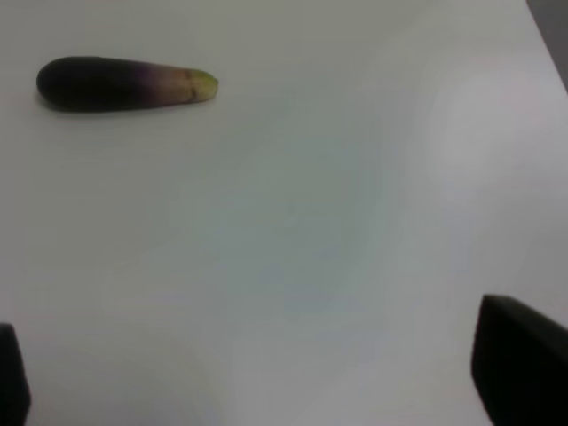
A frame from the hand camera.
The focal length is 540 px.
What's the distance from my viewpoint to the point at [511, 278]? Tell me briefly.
Approximately 42.2 centimetres.
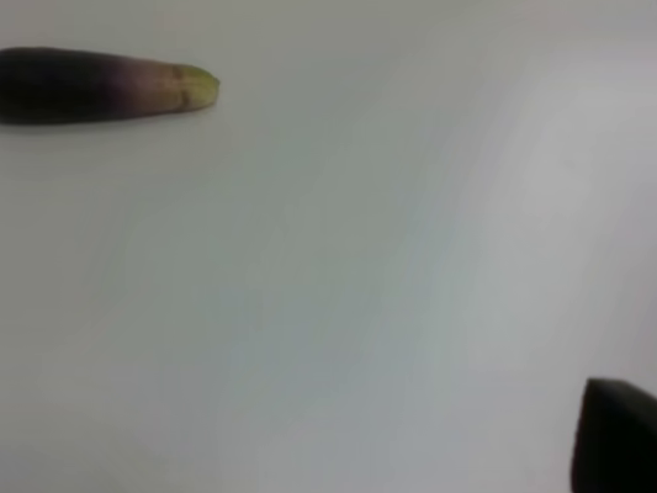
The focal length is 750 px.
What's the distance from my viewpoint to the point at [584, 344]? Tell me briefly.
Approximately 42.4 centimetres.
